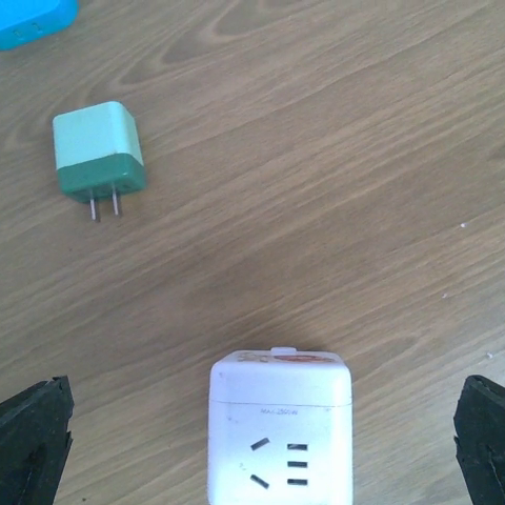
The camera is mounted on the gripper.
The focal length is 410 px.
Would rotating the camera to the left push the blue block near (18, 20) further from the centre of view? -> no
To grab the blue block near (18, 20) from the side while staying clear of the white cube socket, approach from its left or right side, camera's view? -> left
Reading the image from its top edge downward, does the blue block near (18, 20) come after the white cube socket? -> no
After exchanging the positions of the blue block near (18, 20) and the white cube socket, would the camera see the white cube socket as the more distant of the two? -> yes
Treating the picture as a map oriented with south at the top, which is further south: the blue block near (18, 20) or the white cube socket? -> the blue block
